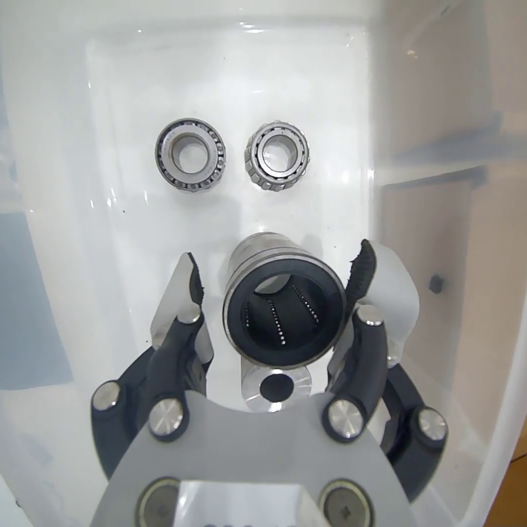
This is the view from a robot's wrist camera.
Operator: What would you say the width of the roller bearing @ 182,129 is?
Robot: roughly 1.5 in
